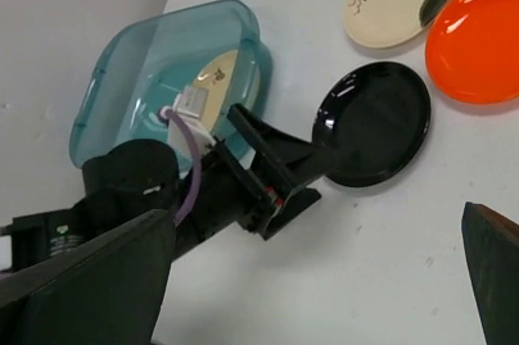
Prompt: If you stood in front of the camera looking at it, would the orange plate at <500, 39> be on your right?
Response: no

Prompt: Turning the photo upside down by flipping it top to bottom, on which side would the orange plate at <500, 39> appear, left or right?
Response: right

